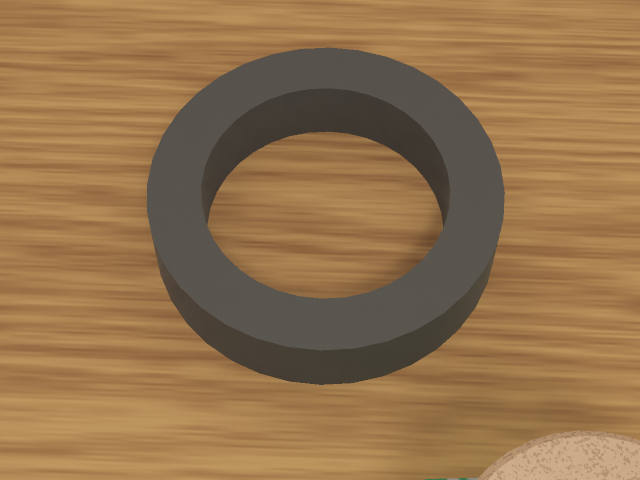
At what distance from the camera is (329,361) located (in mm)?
367

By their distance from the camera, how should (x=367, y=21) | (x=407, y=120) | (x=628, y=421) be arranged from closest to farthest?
1. (x=628, y=421)
2. (x=407, y=120)
3. (x=367, y=21)

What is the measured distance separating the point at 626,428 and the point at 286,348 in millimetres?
103

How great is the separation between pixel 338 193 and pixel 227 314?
0.228 feet

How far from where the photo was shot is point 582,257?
0.403 metres

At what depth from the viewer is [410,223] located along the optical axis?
1.345 feet

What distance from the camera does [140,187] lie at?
0.417 m

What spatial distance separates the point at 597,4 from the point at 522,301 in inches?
4.94

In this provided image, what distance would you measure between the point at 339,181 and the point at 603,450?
0.172 meters

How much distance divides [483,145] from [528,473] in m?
0.153

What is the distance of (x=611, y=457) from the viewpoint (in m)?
0.267

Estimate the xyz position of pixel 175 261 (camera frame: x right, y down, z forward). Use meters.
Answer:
(-0.043, 0.006, 0.375)

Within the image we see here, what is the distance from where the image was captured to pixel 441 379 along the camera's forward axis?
382mm

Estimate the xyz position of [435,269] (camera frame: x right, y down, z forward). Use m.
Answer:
(0.034, 0.009, 0.374)

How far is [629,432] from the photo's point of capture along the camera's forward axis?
374mm

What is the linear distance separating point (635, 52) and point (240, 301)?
175mm

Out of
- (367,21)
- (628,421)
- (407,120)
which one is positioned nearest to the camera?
(628,421)

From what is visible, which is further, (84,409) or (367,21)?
(367,21)

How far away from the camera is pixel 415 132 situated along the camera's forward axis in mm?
406

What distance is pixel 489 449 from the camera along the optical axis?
37.1 centimetres

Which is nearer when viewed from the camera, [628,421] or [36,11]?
[628,421]

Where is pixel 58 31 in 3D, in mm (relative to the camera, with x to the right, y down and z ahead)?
(-92, -74, 450)
